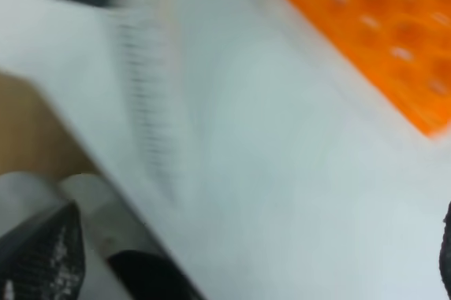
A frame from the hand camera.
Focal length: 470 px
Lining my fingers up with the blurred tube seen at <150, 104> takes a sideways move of 0.08 metres to the left.
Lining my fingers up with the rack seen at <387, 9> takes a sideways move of 0.10 metres to the right.
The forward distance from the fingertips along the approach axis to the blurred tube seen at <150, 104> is 0.27 metres.
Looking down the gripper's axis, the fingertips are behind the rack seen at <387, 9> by 0.25 metres.
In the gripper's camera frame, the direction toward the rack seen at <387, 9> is up.
